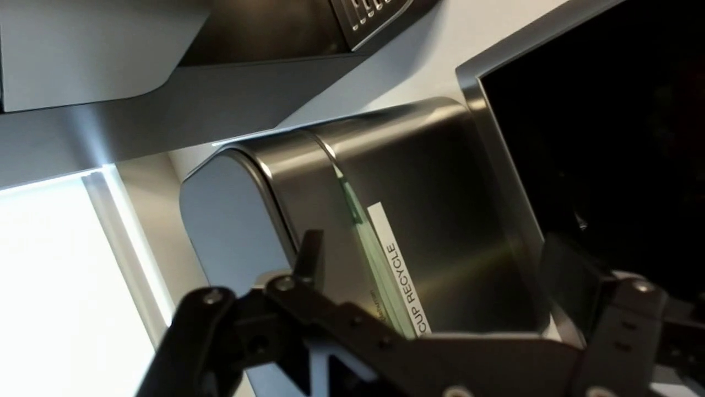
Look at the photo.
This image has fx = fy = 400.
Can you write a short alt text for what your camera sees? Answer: A tilted view past a black gripper of a metallic cup recycling bin between a dark screen-like panel and a grey machine.
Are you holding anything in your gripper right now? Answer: No, nothing can be seen held in my gripper.
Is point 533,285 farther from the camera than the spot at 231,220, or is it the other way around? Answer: Between point 533,285 and the spot at 231,220, the greater distance from the camera belongs to point 533,285.
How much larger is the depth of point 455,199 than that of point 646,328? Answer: Behind point 646,328, at a greater camera distance, sits point 455,199, by 22.1 centimeters.
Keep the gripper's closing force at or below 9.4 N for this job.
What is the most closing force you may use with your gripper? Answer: 9.4 N
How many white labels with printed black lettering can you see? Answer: Just one
